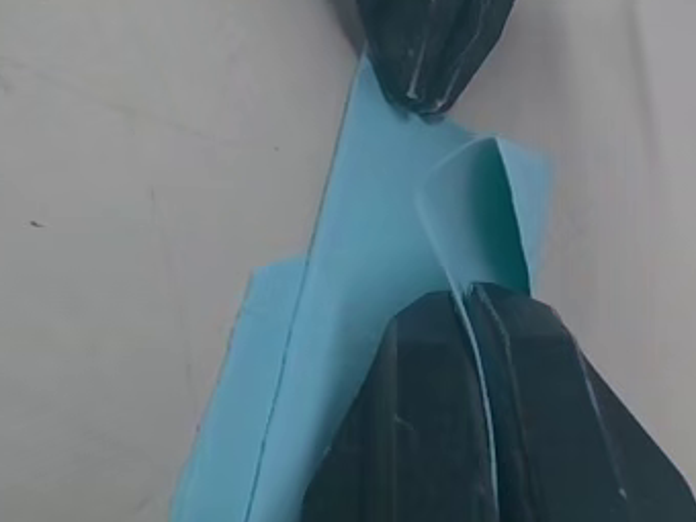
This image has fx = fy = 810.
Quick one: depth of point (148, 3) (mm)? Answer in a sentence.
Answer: The range from the camera to point (148, 3) is 118 mm.
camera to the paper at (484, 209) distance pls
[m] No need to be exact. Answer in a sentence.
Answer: Measured from the camera, the paper at (484, 209) is 0.13 m away.
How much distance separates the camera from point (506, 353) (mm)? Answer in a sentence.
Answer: From the viewpoint of this photo, point (506, 353) is 77 mm away.
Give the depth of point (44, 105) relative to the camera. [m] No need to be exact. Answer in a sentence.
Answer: Point (44, 105) lies at roughly 0.10 m from the camera.
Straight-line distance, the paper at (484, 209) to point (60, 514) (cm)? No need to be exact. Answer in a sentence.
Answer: Measured in 3D, the distance from the paper at (484, 209) to point (60, 514) is 8 cm.
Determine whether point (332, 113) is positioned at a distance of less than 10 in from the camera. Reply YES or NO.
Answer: YES
